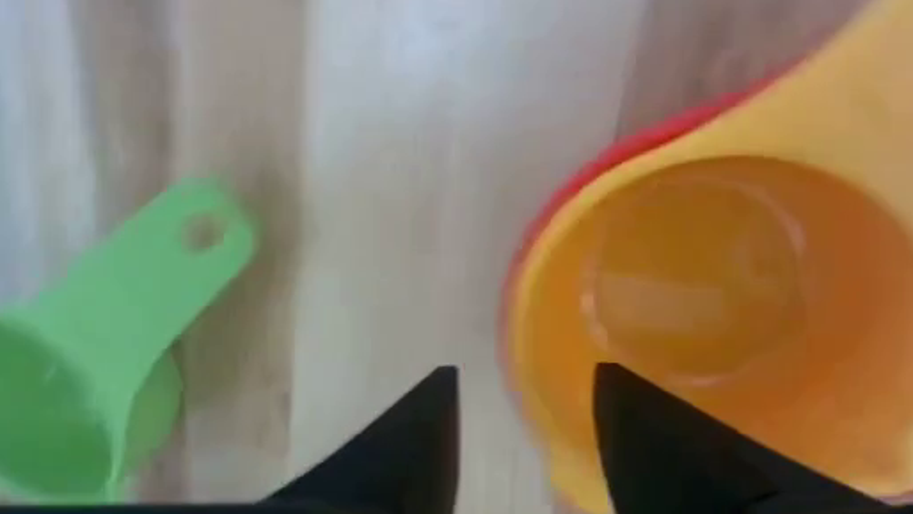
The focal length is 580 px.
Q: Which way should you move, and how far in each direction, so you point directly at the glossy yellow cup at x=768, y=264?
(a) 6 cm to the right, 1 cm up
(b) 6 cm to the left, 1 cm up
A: (a)
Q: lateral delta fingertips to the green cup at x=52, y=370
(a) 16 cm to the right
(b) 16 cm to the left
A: (b)
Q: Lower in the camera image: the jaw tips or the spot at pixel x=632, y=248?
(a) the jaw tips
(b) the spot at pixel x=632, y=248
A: (a)
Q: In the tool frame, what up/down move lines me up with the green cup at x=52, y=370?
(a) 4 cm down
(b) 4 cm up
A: (a)
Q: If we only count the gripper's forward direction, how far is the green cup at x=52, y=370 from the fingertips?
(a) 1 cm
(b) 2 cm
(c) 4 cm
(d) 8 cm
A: (d)
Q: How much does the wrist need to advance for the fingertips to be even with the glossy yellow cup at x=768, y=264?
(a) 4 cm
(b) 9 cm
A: (a)
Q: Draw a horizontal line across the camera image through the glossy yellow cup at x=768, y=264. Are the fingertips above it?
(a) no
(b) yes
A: (a)
